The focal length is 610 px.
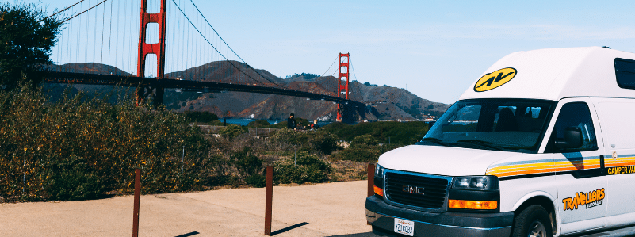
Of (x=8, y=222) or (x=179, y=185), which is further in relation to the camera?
(x=179, y=185)

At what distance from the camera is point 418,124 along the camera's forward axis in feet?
136

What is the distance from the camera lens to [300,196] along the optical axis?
13.7 m

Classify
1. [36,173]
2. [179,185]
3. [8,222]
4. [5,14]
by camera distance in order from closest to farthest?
[8,222] → [36,173] → [179,185] → [5,14]

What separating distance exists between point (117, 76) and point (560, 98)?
157ft

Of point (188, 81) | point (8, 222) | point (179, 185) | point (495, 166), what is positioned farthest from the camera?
point (188, 81)

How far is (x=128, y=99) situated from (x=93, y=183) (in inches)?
131

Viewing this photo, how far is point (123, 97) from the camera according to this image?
16.1 meters

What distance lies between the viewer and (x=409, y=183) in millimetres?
6673

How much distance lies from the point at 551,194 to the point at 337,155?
19.2 m

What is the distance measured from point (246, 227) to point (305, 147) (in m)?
16.8

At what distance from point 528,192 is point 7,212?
834 cm

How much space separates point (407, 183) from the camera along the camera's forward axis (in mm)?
6709

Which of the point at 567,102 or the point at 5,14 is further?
the point at 5,14

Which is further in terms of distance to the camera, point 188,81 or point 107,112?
point 188,81

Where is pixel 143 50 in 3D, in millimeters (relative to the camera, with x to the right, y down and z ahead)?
(-17013, -6704, 61067)

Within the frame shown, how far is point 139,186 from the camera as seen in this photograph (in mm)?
7658

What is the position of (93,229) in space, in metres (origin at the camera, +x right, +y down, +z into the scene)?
(-3.23, 1.61, 9.05)

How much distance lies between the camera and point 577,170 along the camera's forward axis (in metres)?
6.85

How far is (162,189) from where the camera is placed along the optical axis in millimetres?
13682

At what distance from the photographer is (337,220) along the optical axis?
10392 millimetres

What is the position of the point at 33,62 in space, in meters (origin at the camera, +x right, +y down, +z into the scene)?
(-13.07, -2.60, 29.03)

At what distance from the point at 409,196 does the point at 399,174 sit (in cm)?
27
